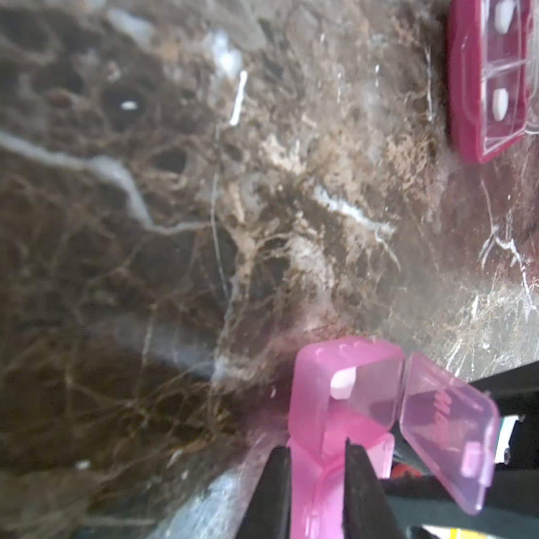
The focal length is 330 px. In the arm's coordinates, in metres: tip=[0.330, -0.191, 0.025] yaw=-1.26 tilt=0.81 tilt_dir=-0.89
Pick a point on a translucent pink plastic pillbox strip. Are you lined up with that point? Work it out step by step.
Translucent pink plastic pillbox strip: pixel (322, 391)
Where the gripper would land if lowered straight down: (315, 465)
Error right in the picture: about 0.003 m
Error up in the picture: about 0.021 m
Picture right, in the arm's axes = (cos(yaw), sin(yaw)) = (cos(-1.26), sin(-1.26)) = (0.306, -0.952)
Picture up, in the arm's axes = (-sin(yaw), cos(yaw)) = (0.952, 0.306)
Move = error right * picture right + error up * picture up = 0.003 * (0.306, -0.952) + 0.021 * (0.952, 0.306) = (0.021, 0.004) m
New position = tip + move = (0.330, -0.191) + (0.021, 0.004) = (0.351, -0.187) m
Distance to move = sqrt(0.021^2 + 0.004^2) = 0.021 m
Lined up (within 0.02 m)? 0.021 >= 0.02, so no
